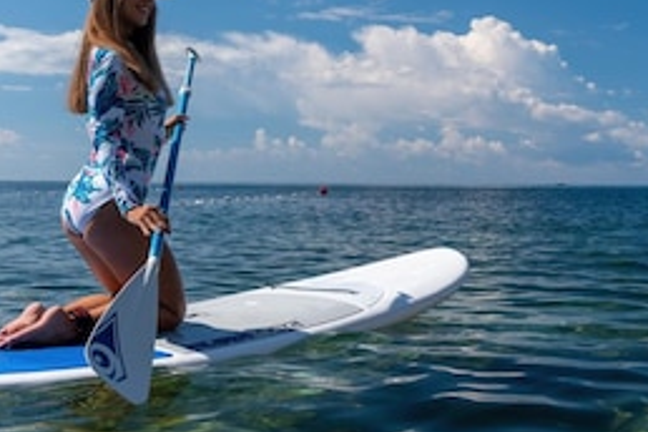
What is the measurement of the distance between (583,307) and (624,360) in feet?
9.52

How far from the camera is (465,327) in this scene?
8046 millimetres

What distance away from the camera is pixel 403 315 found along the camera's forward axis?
769 cm

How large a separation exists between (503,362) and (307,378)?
62.0 inches

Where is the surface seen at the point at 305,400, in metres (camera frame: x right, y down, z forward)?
(-0.13, 1.12, 5.20)

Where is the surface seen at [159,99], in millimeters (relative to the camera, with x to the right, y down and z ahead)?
(-1070, -756, 5221)

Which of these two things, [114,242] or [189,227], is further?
[189,227]

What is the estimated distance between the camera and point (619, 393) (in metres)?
5.59

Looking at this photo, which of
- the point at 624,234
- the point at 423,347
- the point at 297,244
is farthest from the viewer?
the point at 624,234

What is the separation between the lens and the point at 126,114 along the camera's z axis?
503cm

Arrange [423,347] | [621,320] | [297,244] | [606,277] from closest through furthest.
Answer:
[423,347], [621,320], [606,277], [297,244]

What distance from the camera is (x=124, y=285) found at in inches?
202

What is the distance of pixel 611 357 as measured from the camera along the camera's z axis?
6.74 m

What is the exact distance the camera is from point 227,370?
19.5 feet

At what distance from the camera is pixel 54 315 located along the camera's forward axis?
5.69 metres

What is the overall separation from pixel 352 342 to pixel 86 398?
8.30 ft

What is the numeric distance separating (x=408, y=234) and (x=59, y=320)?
20.7 metres

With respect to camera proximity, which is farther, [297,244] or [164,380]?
[297,244]

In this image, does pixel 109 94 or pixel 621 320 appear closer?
pixel 109 94

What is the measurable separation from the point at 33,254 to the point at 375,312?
11.5 metres

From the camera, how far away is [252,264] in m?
15.0

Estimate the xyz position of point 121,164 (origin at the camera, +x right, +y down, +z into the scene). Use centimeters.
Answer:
(-126, -32, 504)

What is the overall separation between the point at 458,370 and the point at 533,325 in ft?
7.85
